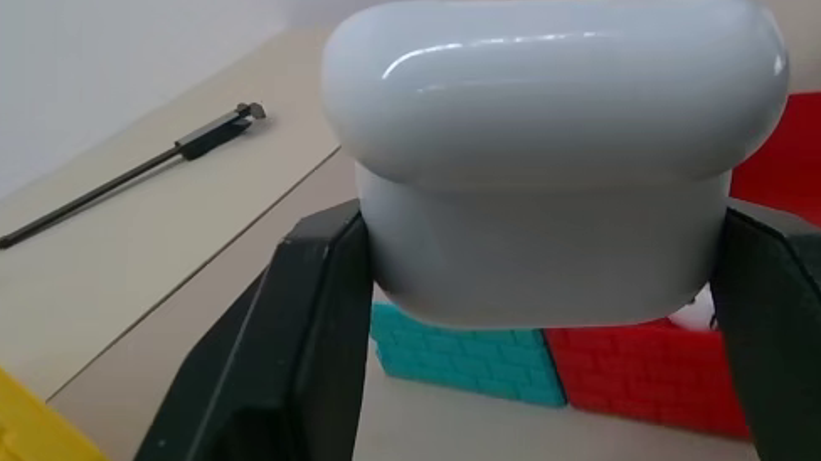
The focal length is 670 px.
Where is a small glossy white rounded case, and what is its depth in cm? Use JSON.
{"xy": [545, 148], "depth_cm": 7.3}
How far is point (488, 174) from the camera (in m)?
0.076
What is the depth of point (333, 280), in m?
0.075
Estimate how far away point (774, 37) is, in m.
0.072
